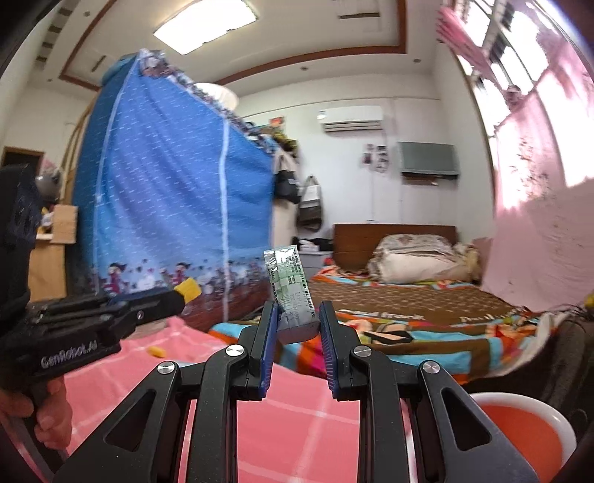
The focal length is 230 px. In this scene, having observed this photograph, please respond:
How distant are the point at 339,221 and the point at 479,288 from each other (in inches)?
66.49

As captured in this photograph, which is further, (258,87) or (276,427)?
(258,87)

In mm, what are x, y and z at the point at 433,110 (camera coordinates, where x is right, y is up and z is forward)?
(1758, 1739, 2112)

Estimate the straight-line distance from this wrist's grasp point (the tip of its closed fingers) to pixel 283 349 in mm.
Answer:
494

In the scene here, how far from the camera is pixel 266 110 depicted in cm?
295.0

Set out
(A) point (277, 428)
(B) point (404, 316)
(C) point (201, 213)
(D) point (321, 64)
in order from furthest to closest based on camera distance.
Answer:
(D) point (321, 64), (C) point (201, 213), (B) point (404, 316), (A) point (277, 428)

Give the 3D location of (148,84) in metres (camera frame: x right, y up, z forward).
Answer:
(-0.685, 0.766, 0.697)

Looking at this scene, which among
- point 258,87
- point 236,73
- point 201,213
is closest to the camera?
point 201,213

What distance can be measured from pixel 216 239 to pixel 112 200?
25.38 inches

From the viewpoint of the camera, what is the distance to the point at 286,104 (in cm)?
283.3

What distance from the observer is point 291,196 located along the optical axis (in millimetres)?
2082

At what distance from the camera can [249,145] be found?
5.191 feet

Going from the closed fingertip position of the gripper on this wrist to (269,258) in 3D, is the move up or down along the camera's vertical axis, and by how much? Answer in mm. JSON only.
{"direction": "up", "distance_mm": 30}

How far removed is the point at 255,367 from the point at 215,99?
155.5cm

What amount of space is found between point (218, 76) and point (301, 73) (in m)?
1.300

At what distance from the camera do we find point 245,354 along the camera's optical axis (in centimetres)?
7.4

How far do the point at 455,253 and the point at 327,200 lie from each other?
1.549 metres

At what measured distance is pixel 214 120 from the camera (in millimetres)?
1189

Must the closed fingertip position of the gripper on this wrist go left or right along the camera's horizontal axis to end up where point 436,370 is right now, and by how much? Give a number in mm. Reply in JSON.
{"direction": "right", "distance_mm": 47}

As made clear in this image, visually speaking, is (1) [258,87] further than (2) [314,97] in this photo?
Yes

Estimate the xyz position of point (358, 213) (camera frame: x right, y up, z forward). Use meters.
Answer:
(0.729, 0.399, 2.514)

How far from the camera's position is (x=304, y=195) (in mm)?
2660

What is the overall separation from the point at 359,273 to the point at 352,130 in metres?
1.727

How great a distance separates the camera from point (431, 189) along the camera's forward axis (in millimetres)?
2194

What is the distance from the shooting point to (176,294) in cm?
13.8

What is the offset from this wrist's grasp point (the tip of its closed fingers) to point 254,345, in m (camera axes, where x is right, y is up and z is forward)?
(-0.016, 0.000, -0.049)
